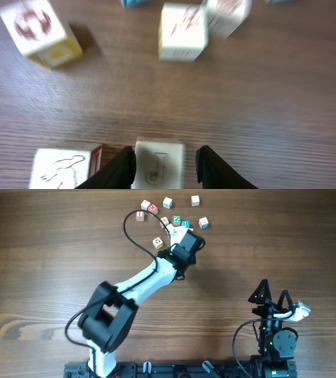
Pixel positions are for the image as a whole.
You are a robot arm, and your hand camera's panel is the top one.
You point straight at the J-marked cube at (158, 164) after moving 0.5 cm to the left and 1.2 cm down.
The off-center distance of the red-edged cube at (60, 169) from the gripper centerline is 6.1 cm to the left.
